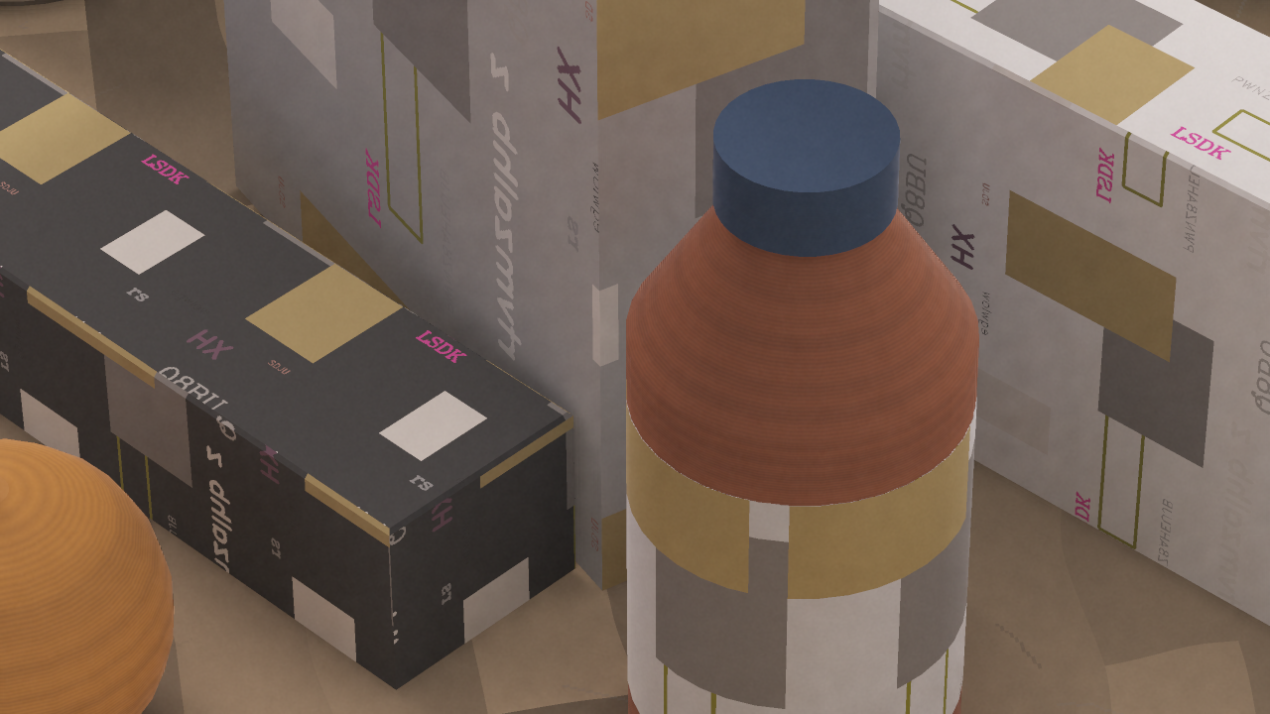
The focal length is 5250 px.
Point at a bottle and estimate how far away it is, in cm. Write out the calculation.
Pixel: (800, 431)
Edges: (626, 396), (976, 396)
Apparent size = 976 - 626 = 350 px
Actual size ≈ 5.8 cm
Distance = focal length · actual size / apparent size = 5250 · 5.8 / 350 = 87.0 cm
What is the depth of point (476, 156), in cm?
93.5
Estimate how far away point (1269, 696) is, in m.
0.932
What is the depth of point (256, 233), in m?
0.973
